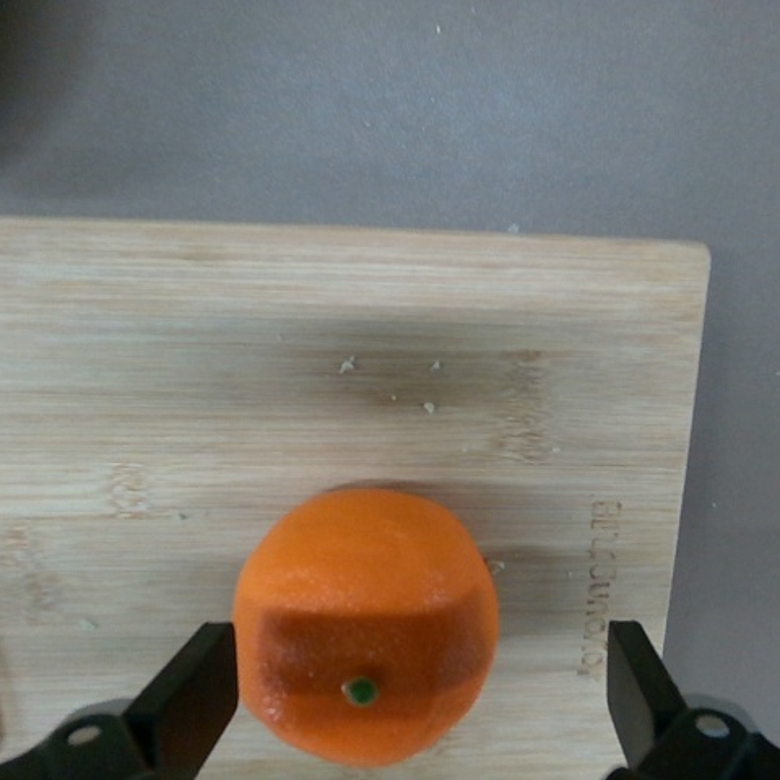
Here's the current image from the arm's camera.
gripper-frame vertical shift to the orange at 366,602: 0.013 metres up.
the orange at 366,602 lateral side: Left.
